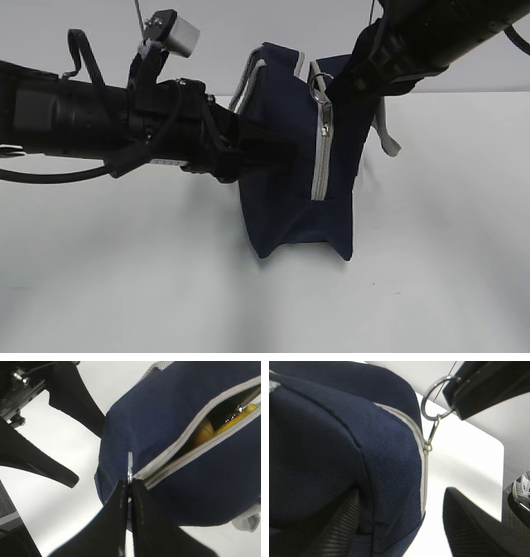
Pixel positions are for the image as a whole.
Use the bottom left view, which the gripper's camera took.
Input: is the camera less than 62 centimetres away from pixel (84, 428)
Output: yes
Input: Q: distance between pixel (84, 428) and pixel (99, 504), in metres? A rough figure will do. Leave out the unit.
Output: 0.16
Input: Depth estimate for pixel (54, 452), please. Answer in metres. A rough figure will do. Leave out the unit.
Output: 0.41
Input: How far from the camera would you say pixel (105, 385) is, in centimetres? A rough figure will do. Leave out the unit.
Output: 45
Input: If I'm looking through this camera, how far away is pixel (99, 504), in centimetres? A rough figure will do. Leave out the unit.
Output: 37
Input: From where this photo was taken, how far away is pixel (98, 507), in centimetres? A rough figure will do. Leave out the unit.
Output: 37
